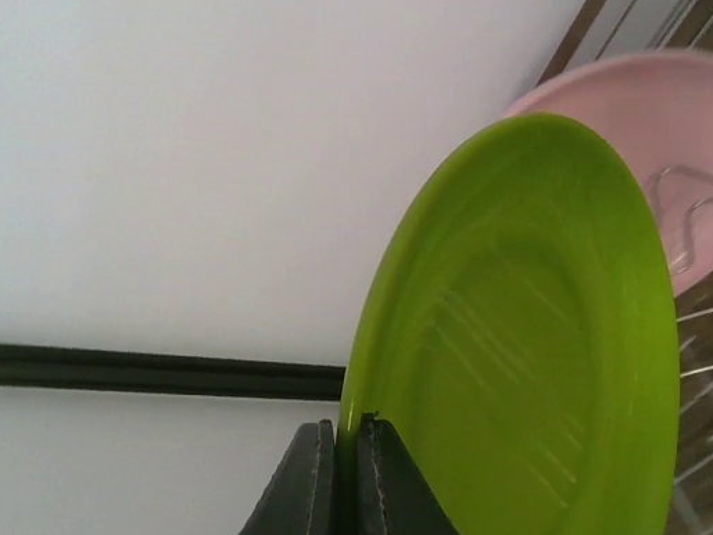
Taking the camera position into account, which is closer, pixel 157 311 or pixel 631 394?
pixel 631 394

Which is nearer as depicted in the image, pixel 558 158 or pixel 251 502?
pixel 558 158

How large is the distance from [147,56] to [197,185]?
0.103 metres

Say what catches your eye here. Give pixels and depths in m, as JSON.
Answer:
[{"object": "smaller lime-green plate", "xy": [519, 362], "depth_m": 0.155}]

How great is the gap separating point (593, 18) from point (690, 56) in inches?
5.55

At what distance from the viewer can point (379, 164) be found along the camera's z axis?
43.2cm

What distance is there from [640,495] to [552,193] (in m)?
0.102

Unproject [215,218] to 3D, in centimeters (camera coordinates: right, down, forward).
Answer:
(-11.3, -3.9, 43.2)

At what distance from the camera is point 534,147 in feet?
0.464

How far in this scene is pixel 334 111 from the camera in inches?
15.36

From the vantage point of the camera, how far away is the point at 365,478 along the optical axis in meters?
0.069

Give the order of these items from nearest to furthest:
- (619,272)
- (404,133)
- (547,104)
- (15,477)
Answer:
(619,272), (547,104), (404,133), (15,477)

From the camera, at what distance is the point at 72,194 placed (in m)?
0.389

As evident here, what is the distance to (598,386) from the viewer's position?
17.8 centimetres

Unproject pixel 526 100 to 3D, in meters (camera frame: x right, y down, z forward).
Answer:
(0.085, -0.083, 0.270)

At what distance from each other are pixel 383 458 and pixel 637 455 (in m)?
0.139

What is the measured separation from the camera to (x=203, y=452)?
521 mm

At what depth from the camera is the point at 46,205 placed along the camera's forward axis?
0.391m
